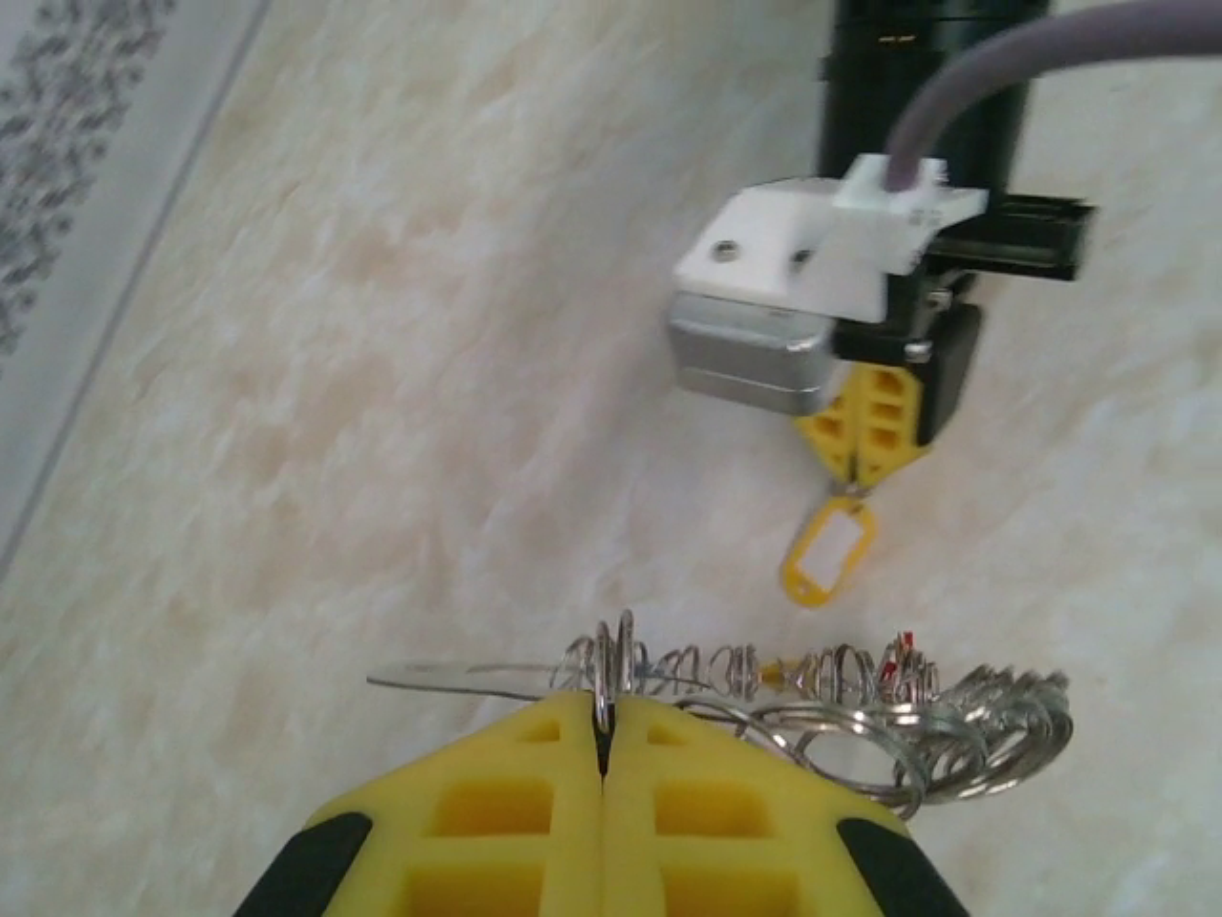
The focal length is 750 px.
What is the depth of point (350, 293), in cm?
44.8
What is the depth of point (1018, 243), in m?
0.197
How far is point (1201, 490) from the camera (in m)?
0.250
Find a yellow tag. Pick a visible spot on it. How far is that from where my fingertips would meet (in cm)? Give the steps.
Where the fingertips would meet: at (604, 739), depth ≈ 9.4 cm
Yellow tag: at (837, 535), depth ≈ 28.9 cm
Forward = object depth − fingertip depth = 28.9 − 9.4 = 19.5 cm
Right of the fingertips ≈ 9.1 cm
Down from the fingertips ≈ -0.7 cm
Straight-line distance = √(forward² + right² + down²) = √(19.5² + 9.1² + (-0.7)²) = 21.5 cm
